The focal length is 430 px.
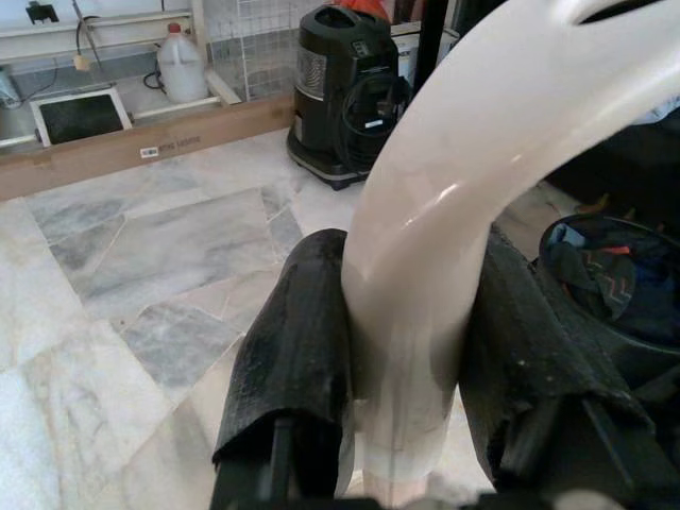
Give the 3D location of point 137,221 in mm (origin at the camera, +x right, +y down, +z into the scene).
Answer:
(-548, -67, 1146)

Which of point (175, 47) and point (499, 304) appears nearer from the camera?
point (499, 304)

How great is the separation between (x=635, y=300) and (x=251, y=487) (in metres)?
0.791

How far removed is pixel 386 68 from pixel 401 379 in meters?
1.115

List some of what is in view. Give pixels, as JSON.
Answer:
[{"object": "curved cream dustpan handle", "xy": [446, 233]}]

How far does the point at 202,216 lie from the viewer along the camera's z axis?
3.837 feet

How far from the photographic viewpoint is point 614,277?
711 millimetres

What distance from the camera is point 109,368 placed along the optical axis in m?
0.854

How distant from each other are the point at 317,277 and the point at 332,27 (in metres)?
1.204

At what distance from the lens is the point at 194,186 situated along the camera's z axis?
1.260m

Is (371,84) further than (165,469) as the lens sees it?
Yes

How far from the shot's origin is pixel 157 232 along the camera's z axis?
1120mm

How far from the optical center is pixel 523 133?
0.223ft

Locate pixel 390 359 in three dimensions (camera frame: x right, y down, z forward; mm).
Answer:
(7, 18, 69)

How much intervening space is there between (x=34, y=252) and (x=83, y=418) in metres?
0.492

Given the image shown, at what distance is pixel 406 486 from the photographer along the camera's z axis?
10.0 centimetres

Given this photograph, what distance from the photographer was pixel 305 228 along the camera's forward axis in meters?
1.153

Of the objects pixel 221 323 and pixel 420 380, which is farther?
pixel 221 323
